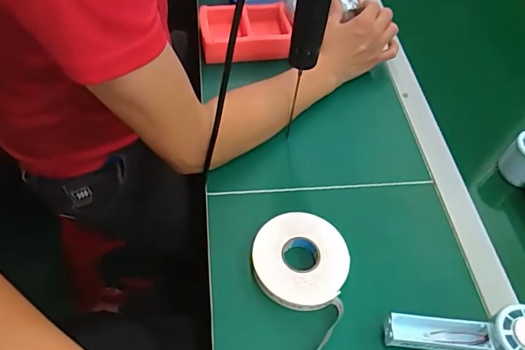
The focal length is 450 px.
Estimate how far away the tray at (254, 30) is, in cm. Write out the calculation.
Edges: (199, 32), (291, 28)
Real size ~ 14.9 cm
Size in pixels = sqrt((291 - 199)**2 + (32 - 28)**2) = 92 px
Depth = focal length * real size / size in pixels = 450 * 14.9 / 92 = 72.9 cm
